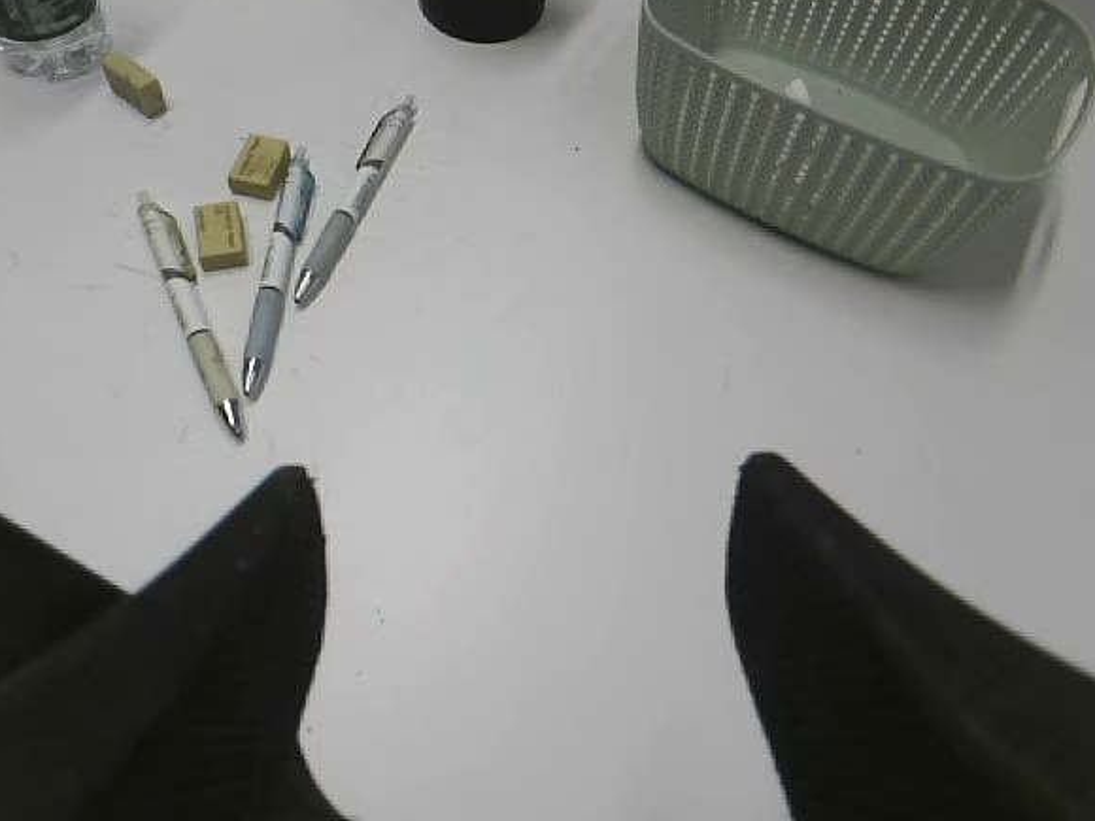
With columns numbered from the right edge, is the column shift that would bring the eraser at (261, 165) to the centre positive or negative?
Negative

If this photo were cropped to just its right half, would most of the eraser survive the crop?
No

